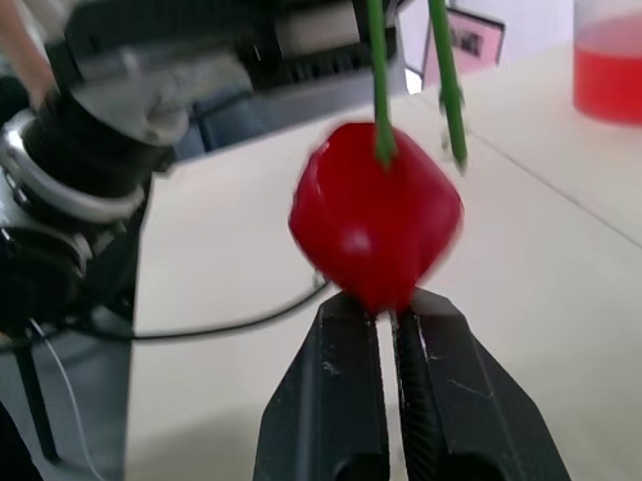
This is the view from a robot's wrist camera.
### depth check: the point at (x=73, y=295) vs the cherry @ (x=375, y=214), which is farther
Use a full sentence.
Of the point at (x=73, y=295) and the cherry @ (x=375, y=214), the one with the larger depth is the point at (x=73, y=295).

